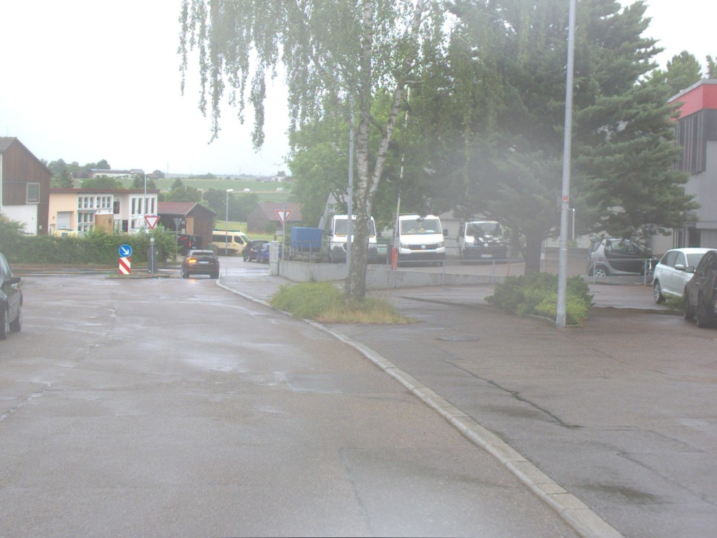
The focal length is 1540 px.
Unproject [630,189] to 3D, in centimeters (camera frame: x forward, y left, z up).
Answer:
(3328, -587, 170)

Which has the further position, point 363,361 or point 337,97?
point 337,97

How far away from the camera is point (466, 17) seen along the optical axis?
3374 cm

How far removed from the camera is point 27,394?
16293mm

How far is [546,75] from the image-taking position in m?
33.5

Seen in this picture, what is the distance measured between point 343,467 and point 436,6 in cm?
2260

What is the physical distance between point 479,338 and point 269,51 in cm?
863

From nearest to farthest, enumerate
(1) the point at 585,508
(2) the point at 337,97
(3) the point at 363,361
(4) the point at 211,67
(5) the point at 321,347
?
(1) the point at 585,508 < (3) the point at 363,361 < (5) the point at 321,347 < (4) the point at 211,67 < (2) the point at 337,97

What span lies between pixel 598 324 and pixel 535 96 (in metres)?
6.35

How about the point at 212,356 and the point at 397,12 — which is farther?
the point at 397,12

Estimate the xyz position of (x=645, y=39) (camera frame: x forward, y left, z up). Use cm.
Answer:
(3362, -627, 498)

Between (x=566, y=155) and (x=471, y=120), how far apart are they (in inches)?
88.8

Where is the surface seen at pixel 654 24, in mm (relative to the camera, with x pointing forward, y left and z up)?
(34037, -6527, 5363)

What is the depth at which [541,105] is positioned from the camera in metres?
33.5

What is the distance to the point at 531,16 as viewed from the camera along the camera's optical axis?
3474 cm

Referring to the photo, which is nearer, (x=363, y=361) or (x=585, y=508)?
(x=585, y=508)

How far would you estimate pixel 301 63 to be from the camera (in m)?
29.9

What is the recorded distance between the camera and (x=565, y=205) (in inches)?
1269

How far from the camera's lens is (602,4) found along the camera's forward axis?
3167 cm

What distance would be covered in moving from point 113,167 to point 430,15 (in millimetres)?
39511

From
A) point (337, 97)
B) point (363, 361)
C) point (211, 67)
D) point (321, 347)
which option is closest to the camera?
point (363, 361)

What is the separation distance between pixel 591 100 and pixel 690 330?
6.77 m

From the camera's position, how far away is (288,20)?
3010 centimetres
